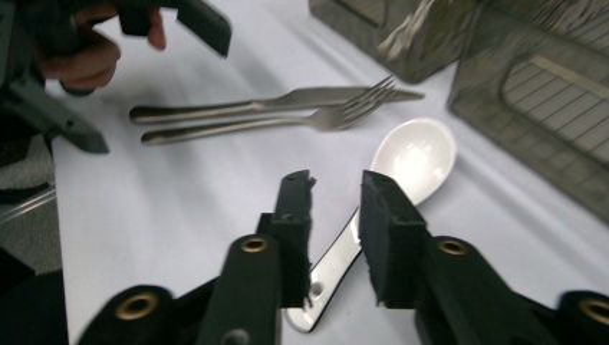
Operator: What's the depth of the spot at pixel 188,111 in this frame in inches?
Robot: 9.6 in.
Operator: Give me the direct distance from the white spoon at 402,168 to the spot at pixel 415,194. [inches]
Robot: 0.7 in.
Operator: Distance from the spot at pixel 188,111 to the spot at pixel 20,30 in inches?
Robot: 4.2 in.
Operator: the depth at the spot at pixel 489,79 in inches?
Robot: 6.9 in.
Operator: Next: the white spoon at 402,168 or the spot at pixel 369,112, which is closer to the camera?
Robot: The white spoon at 402,168.
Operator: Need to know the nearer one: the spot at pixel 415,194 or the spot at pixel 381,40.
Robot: The spot at pixel 415,194.
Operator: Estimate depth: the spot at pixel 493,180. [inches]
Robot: 7.1 in.
